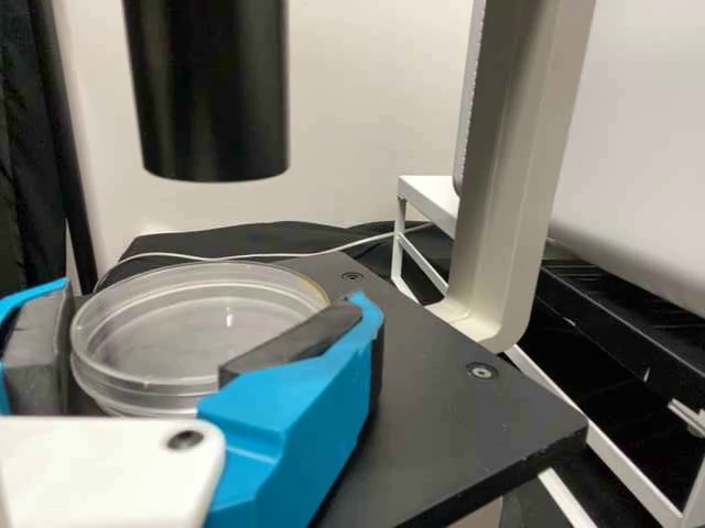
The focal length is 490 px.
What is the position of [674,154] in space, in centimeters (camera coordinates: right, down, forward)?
(16.4, -5.3, 25.0)

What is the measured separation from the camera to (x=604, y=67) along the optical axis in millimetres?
287

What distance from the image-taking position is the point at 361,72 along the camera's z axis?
0.81 metres

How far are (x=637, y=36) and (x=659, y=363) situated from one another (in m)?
0.17

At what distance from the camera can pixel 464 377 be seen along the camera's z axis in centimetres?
18.6

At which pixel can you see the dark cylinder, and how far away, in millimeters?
(210, 89), 128 millimeters

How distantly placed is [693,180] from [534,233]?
0.291ft

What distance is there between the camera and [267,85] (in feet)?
0.44

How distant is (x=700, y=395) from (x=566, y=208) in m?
0.14

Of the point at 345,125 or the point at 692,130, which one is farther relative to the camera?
the point at 345,125

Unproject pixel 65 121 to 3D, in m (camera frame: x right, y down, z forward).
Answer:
(-0.367, -0.180, 0.646)

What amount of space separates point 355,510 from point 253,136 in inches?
4.08

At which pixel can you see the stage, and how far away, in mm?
[441, 408], 169 mm

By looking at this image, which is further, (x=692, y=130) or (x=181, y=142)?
(x=692, y=130)

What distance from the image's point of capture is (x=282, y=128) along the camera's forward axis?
0.477ft

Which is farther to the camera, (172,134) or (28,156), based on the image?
(28,156)

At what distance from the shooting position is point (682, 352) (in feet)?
0.83

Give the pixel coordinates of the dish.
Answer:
(199, 331)

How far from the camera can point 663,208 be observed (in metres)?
0.26

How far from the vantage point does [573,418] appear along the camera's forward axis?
0.17m
